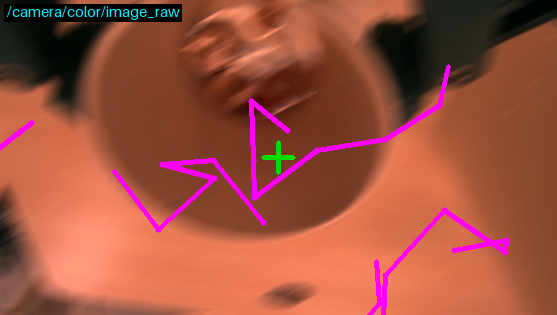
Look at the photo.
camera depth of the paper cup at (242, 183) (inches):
4.1
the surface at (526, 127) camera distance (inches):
4.2
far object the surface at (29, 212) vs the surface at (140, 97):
surface at (29, 212)
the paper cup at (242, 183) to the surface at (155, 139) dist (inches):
1.3
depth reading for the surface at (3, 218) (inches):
46.2
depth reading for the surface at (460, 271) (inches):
10.9
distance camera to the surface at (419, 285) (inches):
11.8
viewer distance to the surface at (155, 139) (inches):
3.5
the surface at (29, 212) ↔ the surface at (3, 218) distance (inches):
53.7
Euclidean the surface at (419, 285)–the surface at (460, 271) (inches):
1.7
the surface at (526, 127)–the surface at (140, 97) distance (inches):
5.3
